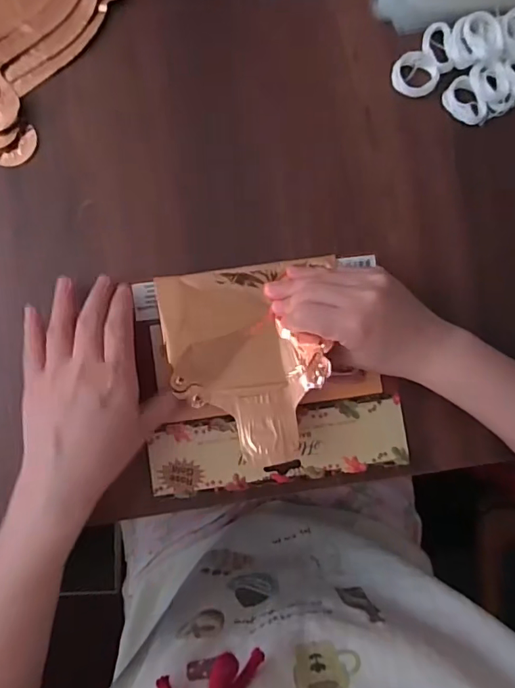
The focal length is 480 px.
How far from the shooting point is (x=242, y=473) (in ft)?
1.166

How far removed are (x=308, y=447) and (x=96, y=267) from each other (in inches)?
8.18

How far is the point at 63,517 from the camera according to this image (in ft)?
0.950

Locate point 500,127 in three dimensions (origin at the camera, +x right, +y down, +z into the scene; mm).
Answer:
(192, -171, 379)

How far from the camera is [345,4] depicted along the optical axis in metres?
0.380

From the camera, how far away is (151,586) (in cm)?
49.1

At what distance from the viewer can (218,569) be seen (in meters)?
0.435

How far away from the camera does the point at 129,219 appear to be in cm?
36.6

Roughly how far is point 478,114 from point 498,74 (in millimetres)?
32

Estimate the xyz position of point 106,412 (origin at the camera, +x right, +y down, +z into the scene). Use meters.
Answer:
(-0.093, 0.042, 0.296)

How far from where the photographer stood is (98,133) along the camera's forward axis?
1.197ft

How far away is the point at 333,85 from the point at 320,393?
0.793ft

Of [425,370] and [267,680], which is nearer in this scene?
[267,680]

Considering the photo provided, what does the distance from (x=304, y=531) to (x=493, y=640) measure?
0.659ft

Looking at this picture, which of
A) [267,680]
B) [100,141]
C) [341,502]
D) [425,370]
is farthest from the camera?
[341,502]

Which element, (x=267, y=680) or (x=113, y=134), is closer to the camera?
(x=267, y=680)

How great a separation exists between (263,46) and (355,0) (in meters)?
0.083

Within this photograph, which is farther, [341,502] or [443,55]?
[341,502]

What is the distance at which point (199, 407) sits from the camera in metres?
0.339

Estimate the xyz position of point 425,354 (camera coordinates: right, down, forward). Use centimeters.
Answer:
(11.4, 0.7, 32.4)

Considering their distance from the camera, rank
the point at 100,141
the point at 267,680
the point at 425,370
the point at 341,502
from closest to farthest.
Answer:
the point at 267,680 → the point at 425,370 → the point at 100,141 → the point at 341,502

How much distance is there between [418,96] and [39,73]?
291 mm

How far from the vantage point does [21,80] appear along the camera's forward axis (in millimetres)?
359
